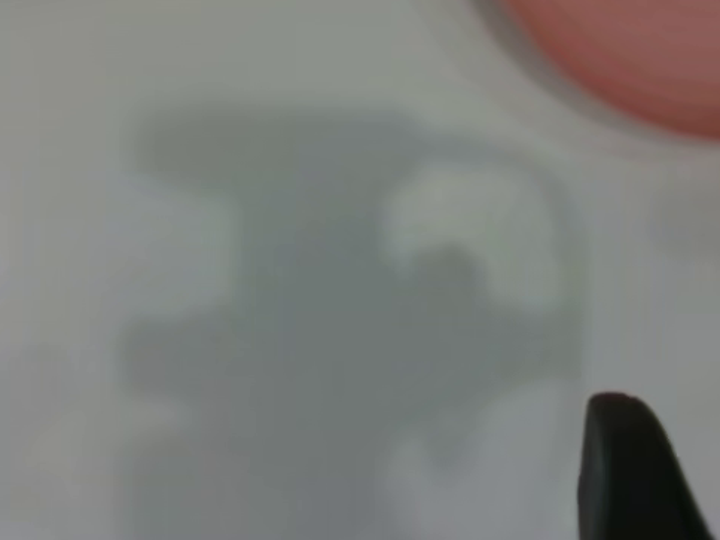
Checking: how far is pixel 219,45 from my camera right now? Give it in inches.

10.7 in.

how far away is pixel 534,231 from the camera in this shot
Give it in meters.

0.278 m.

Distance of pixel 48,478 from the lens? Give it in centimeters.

27.3 cm.

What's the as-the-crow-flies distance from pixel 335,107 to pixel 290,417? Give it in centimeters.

9.4 cm.

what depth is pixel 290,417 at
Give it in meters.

0.276 m.

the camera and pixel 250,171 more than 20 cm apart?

Yep.

